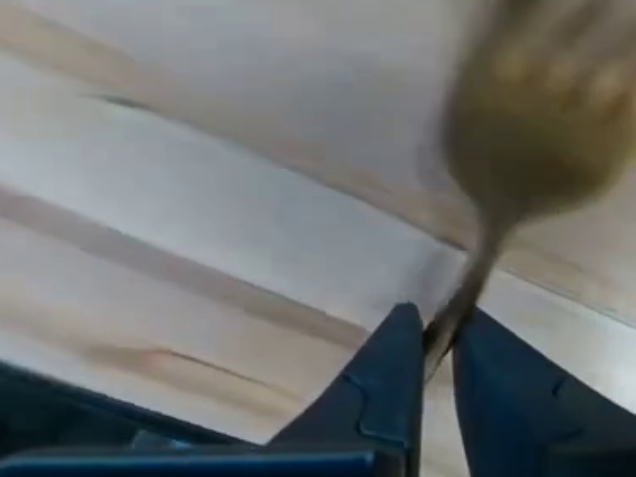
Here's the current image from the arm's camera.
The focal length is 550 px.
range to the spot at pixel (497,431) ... 72 mm.
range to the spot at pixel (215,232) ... 119 mm.
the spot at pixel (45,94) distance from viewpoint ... 100 mm.
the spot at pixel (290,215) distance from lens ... 110 mm.
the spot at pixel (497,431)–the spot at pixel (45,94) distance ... 90 mm.
